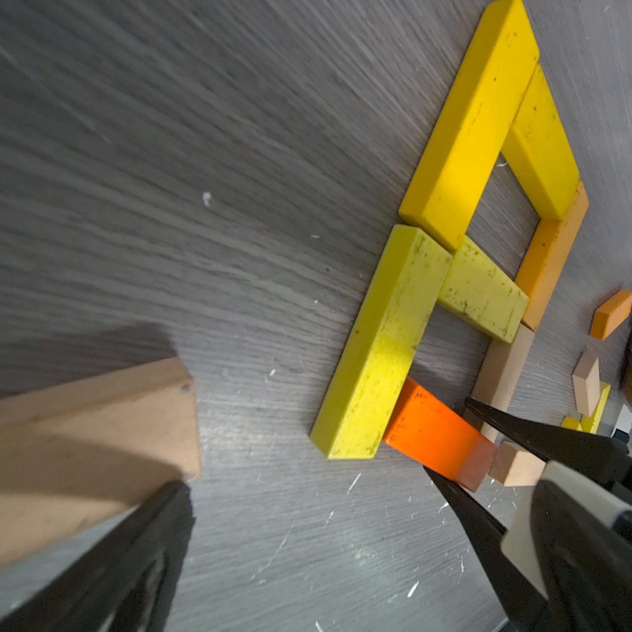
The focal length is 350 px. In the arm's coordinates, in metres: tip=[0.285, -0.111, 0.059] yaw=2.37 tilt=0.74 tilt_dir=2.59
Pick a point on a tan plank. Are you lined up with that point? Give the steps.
Tan plank: pixel (1, 438)
Spot straight below the gripper: (268, 424)
Gap right in the image ≈ -0.062 m
Gap up in the image ≈ 0.035 m (as if seen from straight overhead; perspective puts the point's pixel below the landing spot)
Image right, in the arm's axes = (cos(yaw), sin(yaw)) = (cos(2.37), sin(2.37)) = (-0.717, 0.697)
Image up, in the arm's axes = (-sin(yaw), cos(yaw)) = (-0.697, -0.717)
Move = gap right × image right + gap up × image up = -0.062 × (-0.717, 0.697) + 0.035 × (-0.697, -0.717) = (0.020, -0.068) m
Target = tip + move = (0.285, -0.111) + (0.020, -0.068) = (0.305, -0.179) m
Distance to move = √(0.020² + (-0.068)²) = 0.071 m
Lined up (within 0.02 m)? 0.071 ≥ 0.02, so no
